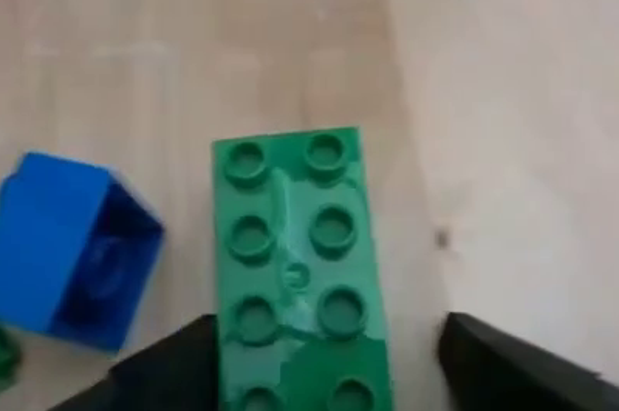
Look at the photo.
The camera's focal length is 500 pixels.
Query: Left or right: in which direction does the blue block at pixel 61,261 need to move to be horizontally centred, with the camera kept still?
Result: right
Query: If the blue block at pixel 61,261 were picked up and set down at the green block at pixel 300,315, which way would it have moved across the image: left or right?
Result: right
